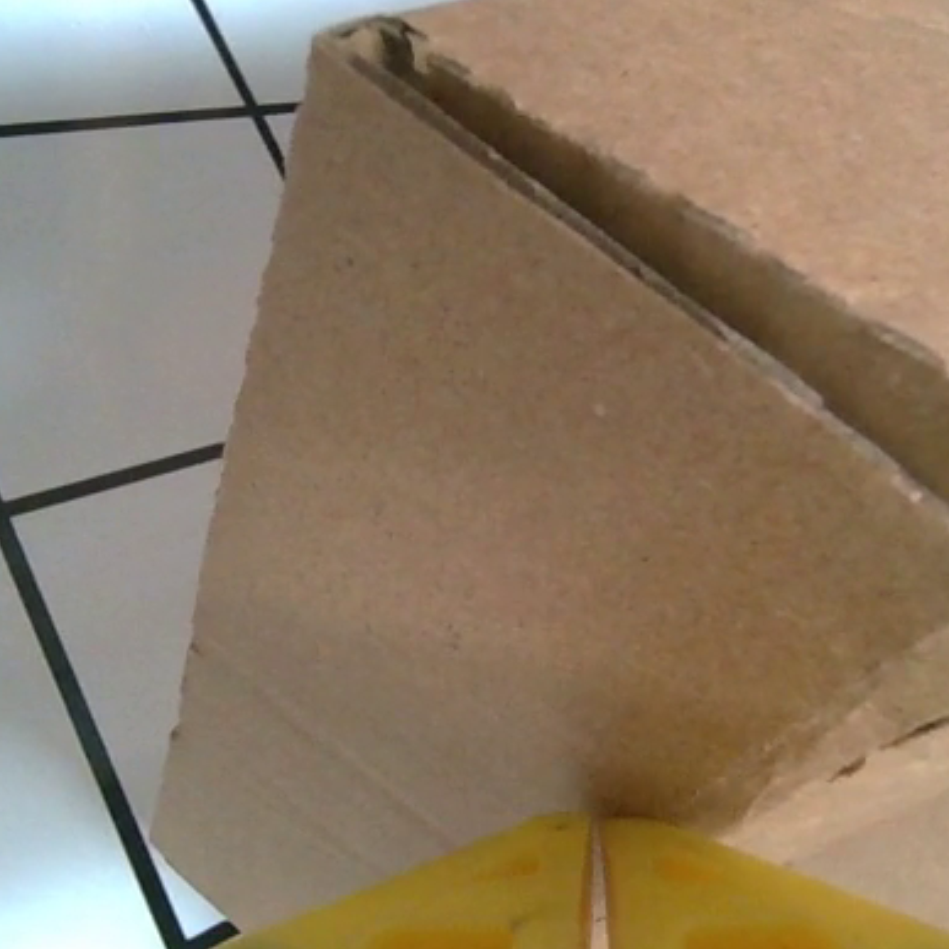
The vertical component of the paper box at pixel (616, 479)'s offset from the gripper axis, in the wrist image, is 1.7 inches up.
The distance from the camera to the paper box at pixel (616, 479) is 2.8 inches.
